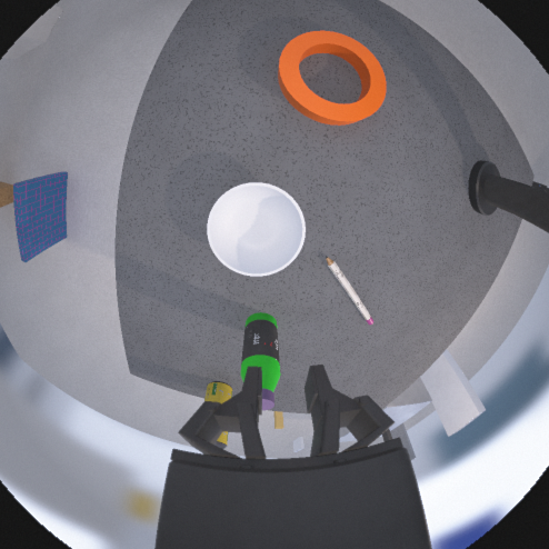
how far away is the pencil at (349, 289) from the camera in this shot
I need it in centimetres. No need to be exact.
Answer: roughly 27cm
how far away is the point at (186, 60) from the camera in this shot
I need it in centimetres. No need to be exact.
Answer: roughly 13cm
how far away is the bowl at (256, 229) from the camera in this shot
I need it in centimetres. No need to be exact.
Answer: roughly 23cm
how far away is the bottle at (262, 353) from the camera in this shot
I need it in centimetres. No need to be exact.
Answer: roughly 23cm
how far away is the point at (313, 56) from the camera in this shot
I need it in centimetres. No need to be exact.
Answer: roughly 14cm
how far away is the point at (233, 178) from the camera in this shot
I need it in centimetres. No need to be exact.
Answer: roughly 21cm
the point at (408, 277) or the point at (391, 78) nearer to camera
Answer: the point at (391, 78)
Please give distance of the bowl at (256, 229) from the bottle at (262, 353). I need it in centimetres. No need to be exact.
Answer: roughly 14cm
